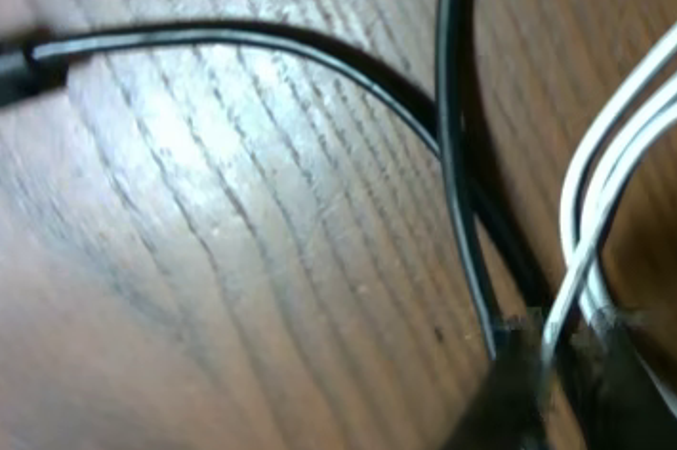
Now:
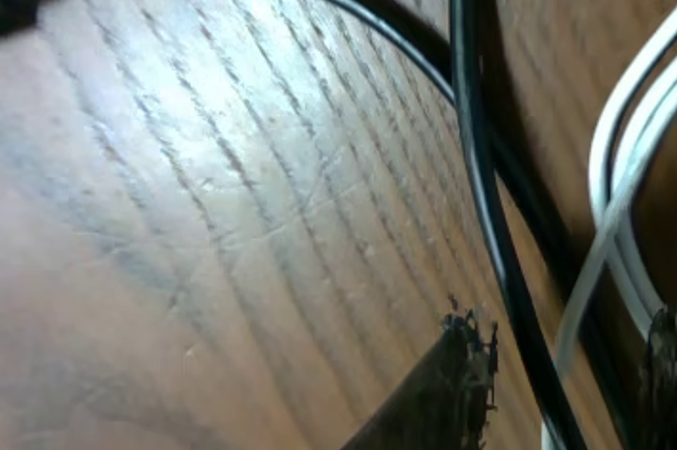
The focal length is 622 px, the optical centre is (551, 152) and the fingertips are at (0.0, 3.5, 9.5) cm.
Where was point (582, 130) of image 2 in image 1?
[553, 178]
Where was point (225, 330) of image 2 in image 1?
[227, 365]
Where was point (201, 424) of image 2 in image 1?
out of view
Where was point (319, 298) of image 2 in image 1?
[315, 333]
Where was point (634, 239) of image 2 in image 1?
[601, 276]
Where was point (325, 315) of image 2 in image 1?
[320, 349]
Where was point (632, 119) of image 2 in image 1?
[598, 167]
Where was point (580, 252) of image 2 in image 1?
[553, 288]
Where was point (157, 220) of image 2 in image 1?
[166, 262]
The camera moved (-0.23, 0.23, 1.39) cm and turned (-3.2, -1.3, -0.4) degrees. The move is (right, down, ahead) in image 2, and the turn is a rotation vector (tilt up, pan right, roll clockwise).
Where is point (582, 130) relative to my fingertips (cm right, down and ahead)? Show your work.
Match in image 1: (553, 178)
Lens distortion: small
With the camera's turn undone = (553, 178) rotated by (3.2, 1.3, 0.4) degrees = (567, 143)
Disparity in x = 567 - 582 = -15 px
Pixels from centre = 567 - 551 = 16 px
Depth = (focal length * move right - pixels from centre * move ahead) / disparity = (622 * (-0.23) - 16 * 1.39) / (-15) = (-143.06 - 22.24) / (-15) = -165.3 / (-15) = 11.0 cm
Right of the camera = (x - centre x) * depth / focal length = (582 - 551) * 11.0 / 622 = 0.5 cm
Down from the camera = (y - centre y) * depth / focal length = (130 - 152) * 11.0 / 622 = -0.4 cm
Offset = (right, down, depth) - fingertips = (0.5, -0.4, 11.0) - (0.0, 3.5, 9.5) = (0.5, -3.9, 1.5) cm
Would closing now pinch that exact spot? no
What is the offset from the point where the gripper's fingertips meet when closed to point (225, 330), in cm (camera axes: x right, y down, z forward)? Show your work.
Match in image 1: (227, 365)
Lens distortion: small
With the camera's turn undone = (227, 365) rotated by (3.2, 1.3, 0.4) degrees = (249, 323)
Disparity in x = 249 - 225 = 24 px
Pixels from centre = 249 - 551 = -302 px
Depth = (focal length * move right - pixels from centre * move ahead) / disparity = (622 * (-0.23) - (-302) * 1.39) / 24 = (-143.06 - (-419.78)) / 24 = 276.72 / 24 = 11.5 cm
Right of the camera = (x - centre x) * depth / focal length = (225 - 551) * 11.5 / 622 = -6.0 cm
Down from the camera = (y - centre y) * depth / focal length = (330 - 152) * 11.5 / 622 = 3.3 cm
Offset = (right, down, depth) - fingertips = (-6.0, 3.3, 11.5) - (0.0, 3.5, 9.5) = (-6.0, -0.2, 2.0) cm
Would closing now pinch that exact spot? no
